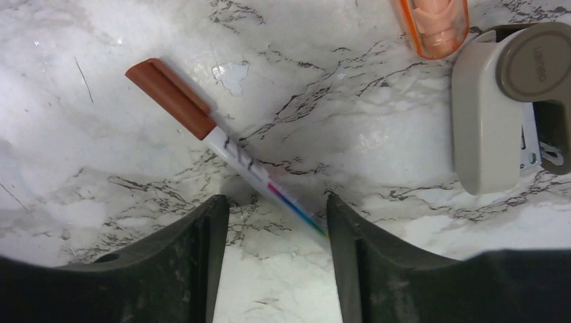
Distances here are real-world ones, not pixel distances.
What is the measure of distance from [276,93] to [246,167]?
38 millimetres

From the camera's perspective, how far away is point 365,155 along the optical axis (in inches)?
5.54

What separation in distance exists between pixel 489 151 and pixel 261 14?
106 millimetres

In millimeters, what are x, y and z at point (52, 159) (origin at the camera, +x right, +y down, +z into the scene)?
(-121, -2, 148)

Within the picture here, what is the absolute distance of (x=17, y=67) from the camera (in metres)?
0.131

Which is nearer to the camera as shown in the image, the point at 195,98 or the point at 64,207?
the point at 195,98

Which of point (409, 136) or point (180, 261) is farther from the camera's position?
point (409, 136)

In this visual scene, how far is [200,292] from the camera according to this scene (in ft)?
0.328

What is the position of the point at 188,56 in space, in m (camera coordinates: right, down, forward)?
(-0.043, -0.046, 0.126)

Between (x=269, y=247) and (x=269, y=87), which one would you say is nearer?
(x=269, y=87)

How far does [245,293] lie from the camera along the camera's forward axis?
0.179 metres

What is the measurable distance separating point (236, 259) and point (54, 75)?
0.128 metres

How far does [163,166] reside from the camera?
0.147m

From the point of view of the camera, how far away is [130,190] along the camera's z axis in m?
0.154

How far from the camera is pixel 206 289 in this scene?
107mm

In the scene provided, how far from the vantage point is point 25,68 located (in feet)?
0.430

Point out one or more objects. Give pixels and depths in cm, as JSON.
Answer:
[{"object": "marker", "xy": [229, 151], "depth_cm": 13.8}]

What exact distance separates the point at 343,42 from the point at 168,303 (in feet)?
0.370
